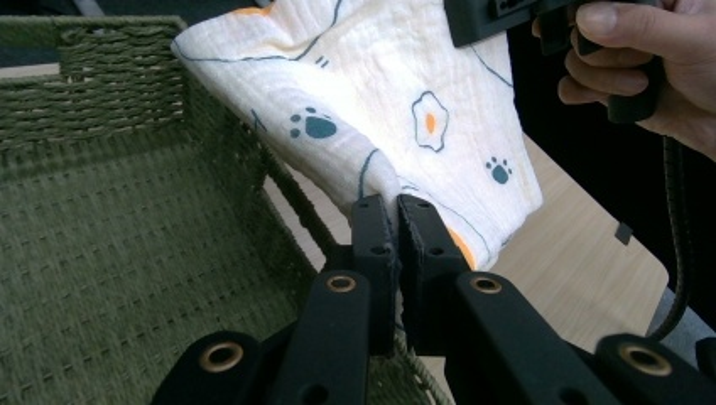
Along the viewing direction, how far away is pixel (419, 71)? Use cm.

18 centimetres

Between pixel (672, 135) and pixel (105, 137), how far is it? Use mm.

444 millimetres

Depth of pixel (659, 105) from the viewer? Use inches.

9 inches

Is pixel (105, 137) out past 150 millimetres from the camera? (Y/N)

Y

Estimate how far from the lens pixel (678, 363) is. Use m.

0.05 metres

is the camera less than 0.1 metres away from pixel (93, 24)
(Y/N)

N

